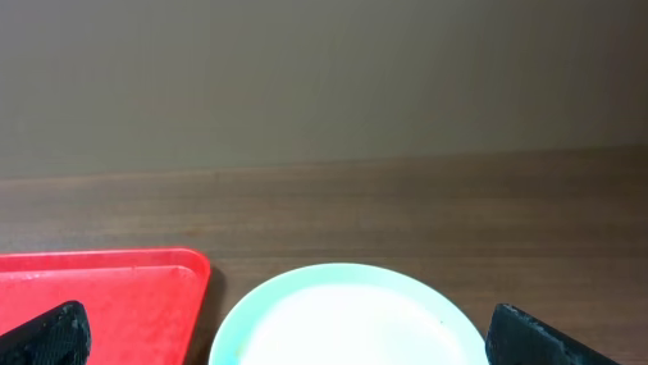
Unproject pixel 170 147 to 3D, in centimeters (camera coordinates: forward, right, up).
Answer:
(60.2, -22.9, 5.2)

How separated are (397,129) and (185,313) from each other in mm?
375

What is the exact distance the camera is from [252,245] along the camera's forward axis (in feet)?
1.439

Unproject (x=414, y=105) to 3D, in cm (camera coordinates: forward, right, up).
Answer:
(57.4, 12.1, 10.5)

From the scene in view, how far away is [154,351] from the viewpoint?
1.041 feet

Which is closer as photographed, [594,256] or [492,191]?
[594,256]

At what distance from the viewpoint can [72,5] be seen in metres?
0.504

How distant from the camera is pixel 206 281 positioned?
1.230 ft

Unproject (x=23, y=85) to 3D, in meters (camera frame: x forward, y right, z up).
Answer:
(0.554, -0.431, 0.140)

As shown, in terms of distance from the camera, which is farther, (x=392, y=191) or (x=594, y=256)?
(x=392, y=191)

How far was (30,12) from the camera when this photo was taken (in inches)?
19.94

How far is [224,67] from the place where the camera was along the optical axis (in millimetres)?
546

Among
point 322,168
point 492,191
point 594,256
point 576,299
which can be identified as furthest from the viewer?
point 322,168

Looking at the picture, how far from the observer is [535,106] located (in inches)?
22.68

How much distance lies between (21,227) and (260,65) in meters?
0.371

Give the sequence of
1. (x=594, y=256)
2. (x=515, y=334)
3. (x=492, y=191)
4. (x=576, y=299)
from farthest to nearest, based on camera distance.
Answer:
(x=492, y=191), (x=594, y=256), (x=576, y=299), (x=515, y=334)

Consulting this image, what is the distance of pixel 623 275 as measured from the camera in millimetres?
375

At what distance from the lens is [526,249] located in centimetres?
41.4

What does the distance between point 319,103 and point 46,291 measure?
0.388 meters

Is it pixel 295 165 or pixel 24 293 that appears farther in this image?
pixel 295 165

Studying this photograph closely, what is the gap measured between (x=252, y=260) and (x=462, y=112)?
1.155ft

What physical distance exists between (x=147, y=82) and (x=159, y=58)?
0.132 feet

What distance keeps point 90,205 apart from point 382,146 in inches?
16.16
